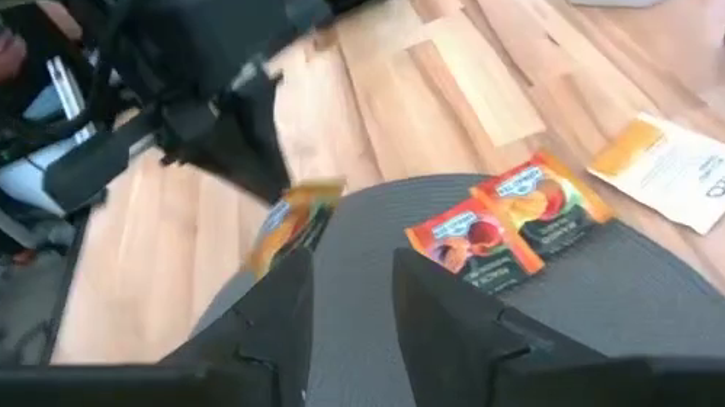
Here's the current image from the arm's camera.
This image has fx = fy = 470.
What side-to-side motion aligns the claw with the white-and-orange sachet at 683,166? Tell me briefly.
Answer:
Close to 22.8 cm to the right.
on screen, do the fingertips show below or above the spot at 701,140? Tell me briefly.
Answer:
The fingertips appear below the spot at 701,140 in the image.
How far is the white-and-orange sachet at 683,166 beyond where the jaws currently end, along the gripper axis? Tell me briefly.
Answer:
About 19.0 cm along the axis.
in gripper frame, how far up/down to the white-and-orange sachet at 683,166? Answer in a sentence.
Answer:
It's 3.7 cm down.
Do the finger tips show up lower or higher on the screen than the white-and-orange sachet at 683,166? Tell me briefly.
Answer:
In the picture, the finger tips appear lower than the white-and-orange sachet at 683,166.
